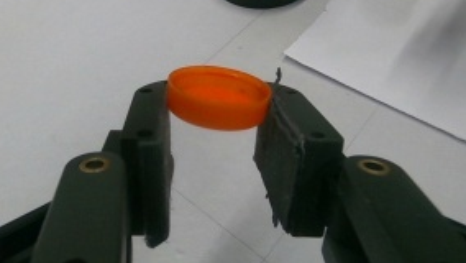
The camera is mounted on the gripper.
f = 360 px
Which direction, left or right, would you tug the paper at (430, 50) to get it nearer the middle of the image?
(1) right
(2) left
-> (2) left
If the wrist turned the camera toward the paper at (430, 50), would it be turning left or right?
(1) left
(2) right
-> (2) right
